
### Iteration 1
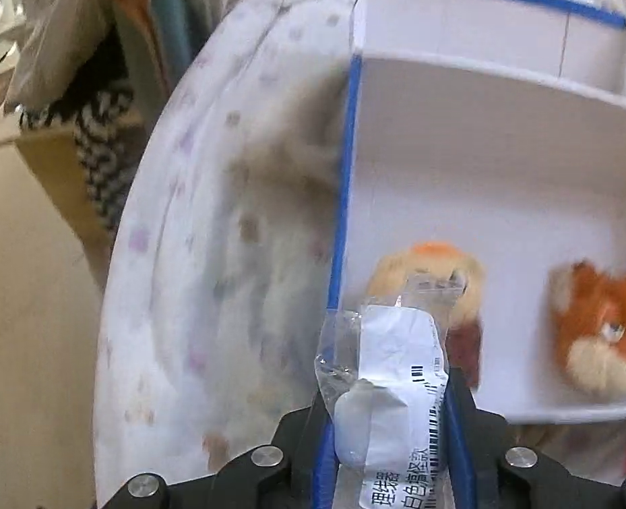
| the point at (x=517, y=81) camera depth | 10 inches. |

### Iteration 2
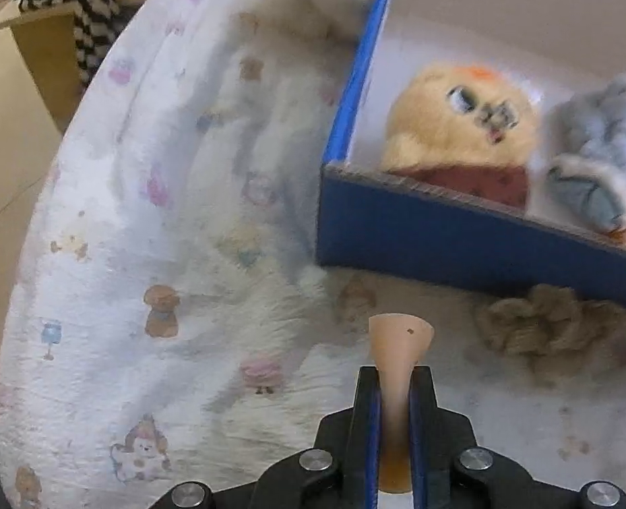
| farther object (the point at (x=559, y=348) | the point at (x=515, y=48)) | The point at (x=515, y=48). |

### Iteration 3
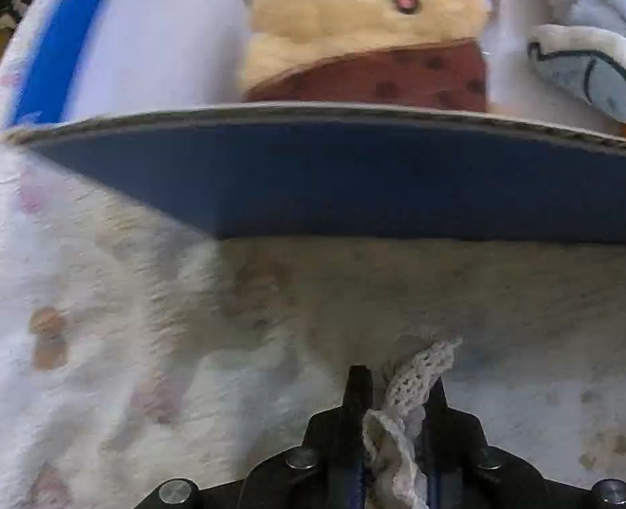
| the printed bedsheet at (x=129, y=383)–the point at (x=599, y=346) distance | 7 inches. |
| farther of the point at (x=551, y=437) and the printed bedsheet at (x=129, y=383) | The printed bedsheet at (x=129, y=383). |
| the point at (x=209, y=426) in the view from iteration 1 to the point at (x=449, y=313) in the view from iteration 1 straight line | 7 inches. |
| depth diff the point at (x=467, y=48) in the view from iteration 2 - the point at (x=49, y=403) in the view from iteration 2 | 5 inches. |

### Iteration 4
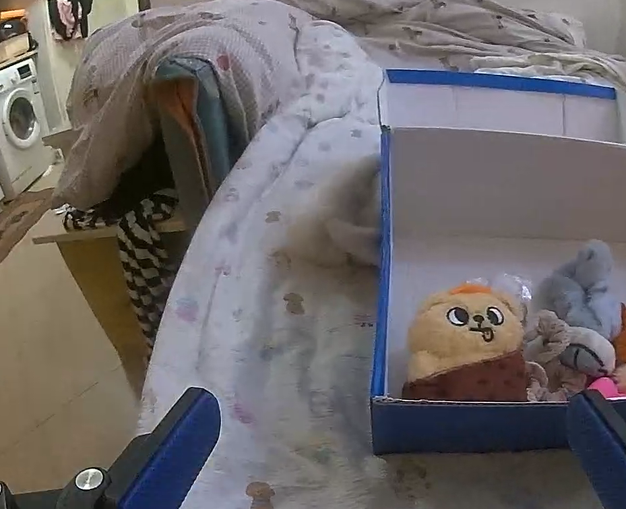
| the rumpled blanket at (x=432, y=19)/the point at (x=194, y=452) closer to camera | The point at (x=194, y=452). |
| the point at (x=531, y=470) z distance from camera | 9 inches. |
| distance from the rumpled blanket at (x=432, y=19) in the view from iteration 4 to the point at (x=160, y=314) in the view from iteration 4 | 51 inches. |
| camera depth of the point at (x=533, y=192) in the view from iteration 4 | 13 inches. |
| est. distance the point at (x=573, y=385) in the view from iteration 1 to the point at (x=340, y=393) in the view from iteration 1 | 11 inches. |
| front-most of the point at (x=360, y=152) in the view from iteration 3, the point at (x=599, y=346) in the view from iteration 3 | The point at (x=360, y=152) in the view from iteration 3. |
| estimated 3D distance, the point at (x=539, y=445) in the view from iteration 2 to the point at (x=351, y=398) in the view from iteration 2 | 4 inches. |
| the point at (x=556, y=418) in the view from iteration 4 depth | 7 inches. |
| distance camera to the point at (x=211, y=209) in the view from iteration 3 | 4 inches. |
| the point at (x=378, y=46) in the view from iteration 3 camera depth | 4 inches. |
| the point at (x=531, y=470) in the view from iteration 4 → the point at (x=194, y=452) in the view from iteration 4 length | 10 inches. |
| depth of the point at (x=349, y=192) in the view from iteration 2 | 5 inches. |
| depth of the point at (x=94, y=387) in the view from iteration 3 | 6 inches. |
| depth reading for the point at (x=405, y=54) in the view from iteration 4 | 51 inches. |
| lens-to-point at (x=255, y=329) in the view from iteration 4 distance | 14 inches. |
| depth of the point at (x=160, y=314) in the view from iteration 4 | 31 inches. |
